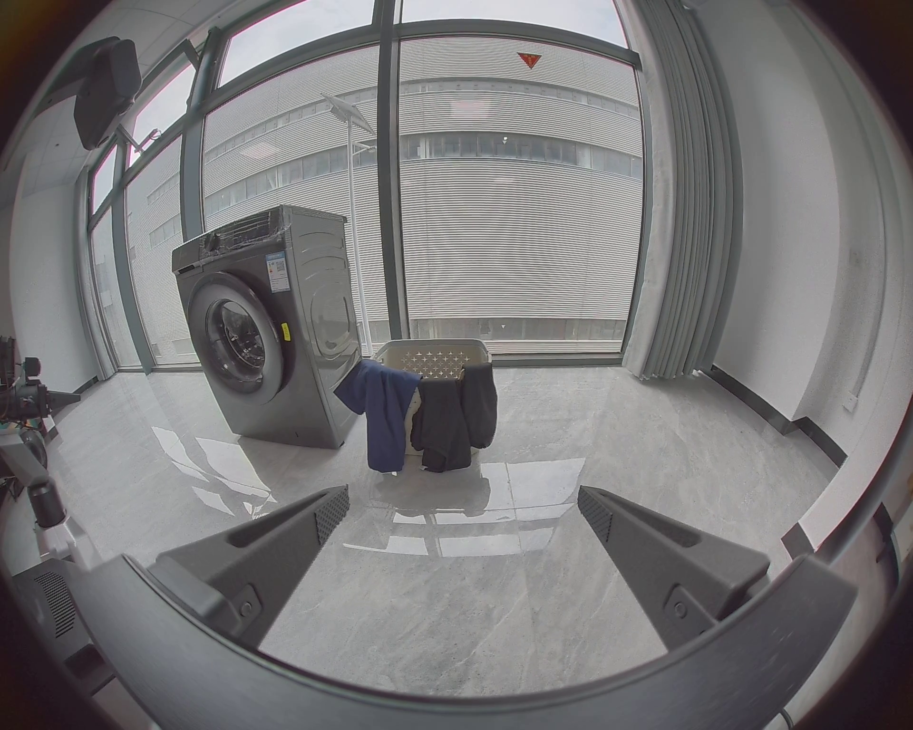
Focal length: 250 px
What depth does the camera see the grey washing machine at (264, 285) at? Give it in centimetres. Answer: 57.7 cm.
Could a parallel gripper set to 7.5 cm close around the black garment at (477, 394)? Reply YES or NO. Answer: NO.
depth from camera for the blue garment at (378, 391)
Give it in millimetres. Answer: 665 mm.
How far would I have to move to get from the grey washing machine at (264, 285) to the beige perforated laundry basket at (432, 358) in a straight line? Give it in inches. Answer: 24.1 in.
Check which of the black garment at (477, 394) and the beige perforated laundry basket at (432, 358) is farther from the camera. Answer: The beige perforated laundry basket.
